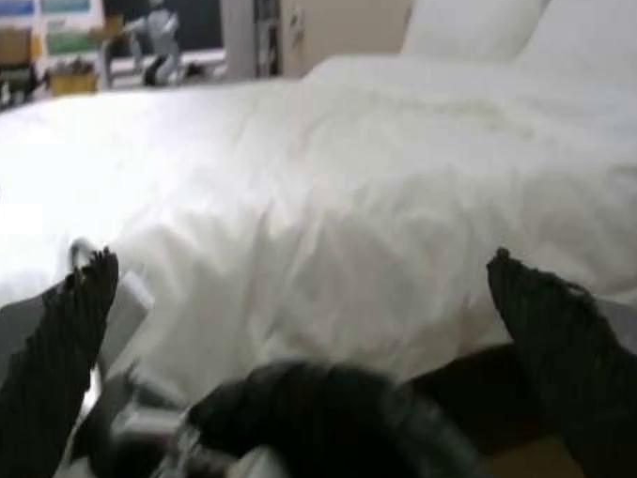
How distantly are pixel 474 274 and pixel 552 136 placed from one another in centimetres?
30.7

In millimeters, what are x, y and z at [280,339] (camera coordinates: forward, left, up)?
(594, 51, -99)

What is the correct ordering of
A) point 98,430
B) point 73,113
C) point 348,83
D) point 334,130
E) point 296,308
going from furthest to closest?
point 348,83
point 73,113
point 334,130
point 296,308
point 98,430

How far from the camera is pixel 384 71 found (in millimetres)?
1572

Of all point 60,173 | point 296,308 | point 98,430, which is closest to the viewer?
point 98,430

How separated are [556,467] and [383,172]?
70.5cm

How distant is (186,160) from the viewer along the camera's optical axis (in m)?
0.80

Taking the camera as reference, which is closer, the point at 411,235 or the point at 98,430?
the point at 98,430

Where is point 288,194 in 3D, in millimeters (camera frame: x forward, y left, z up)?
(618, 41, 44)

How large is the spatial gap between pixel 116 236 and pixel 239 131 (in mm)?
510

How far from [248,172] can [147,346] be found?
10.76 inches

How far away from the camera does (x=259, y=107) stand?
123.2 centimetres

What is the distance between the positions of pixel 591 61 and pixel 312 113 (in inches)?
27.16

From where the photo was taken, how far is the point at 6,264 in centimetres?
49.2

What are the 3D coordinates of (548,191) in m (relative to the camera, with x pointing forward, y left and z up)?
(0.730, -0.342, 0.053)

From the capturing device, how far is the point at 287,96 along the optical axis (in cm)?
139.6

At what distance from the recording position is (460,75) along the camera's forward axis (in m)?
1.32

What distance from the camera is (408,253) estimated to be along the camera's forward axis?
25.21 inches

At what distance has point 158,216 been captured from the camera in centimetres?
56.6

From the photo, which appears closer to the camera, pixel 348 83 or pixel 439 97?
pixel 439 97

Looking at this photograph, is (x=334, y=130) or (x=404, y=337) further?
(x=334, y=130)

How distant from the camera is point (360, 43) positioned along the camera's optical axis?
10.013 ft

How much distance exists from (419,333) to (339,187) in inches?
7.57
